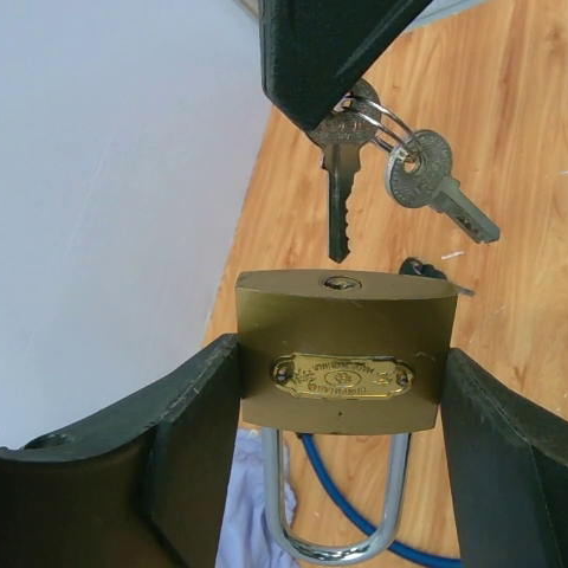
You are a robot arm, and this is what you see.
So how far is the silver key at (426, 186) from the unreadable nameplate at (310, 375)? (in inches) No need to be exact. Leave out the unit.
2
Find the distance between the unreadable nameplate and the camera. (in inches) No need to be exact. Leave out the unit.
5
